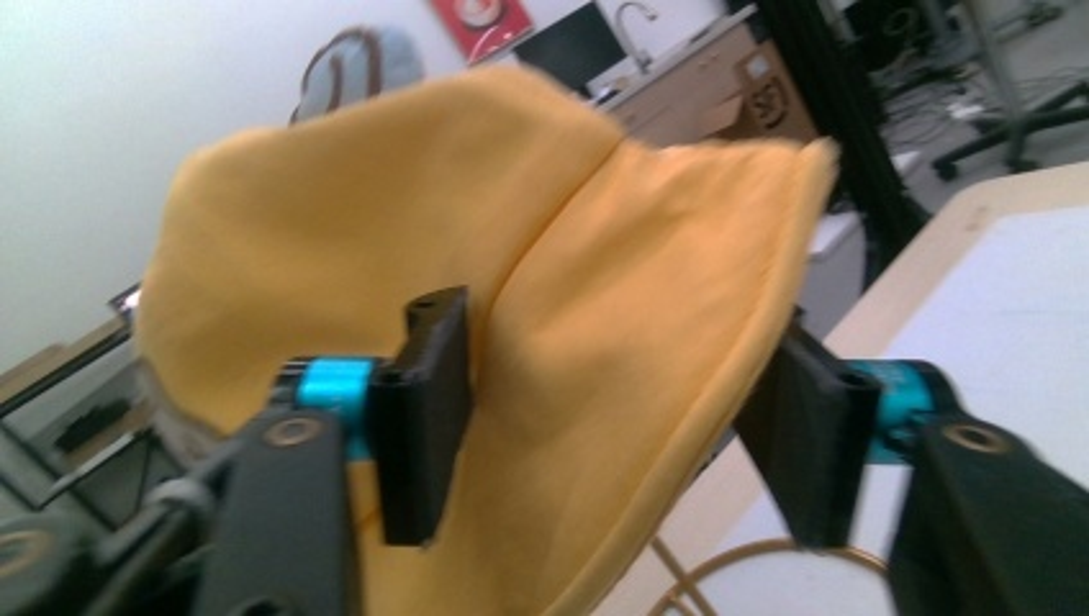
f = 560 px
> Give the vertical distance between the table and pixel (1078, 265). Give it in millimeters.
0 mm.
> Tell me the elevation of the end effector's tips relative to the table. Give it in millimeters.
206 mm.
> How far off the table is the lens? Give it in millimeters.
244 mm.
